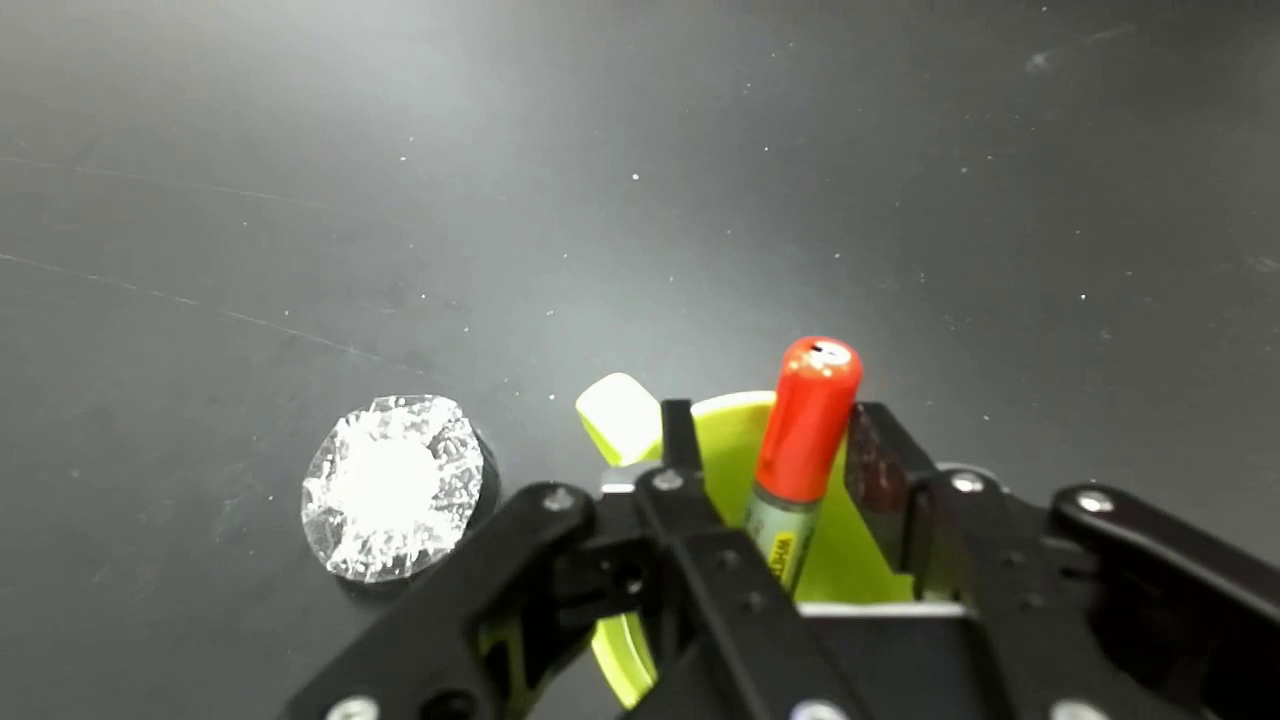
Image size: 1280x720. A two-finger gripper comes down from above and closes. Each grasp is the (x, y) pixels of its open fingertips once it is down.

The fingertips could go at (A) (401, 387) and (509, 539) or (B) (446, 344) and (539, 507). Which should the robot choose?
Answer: A

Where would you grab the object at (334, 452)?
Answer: [[330, 594], [474, 396]]

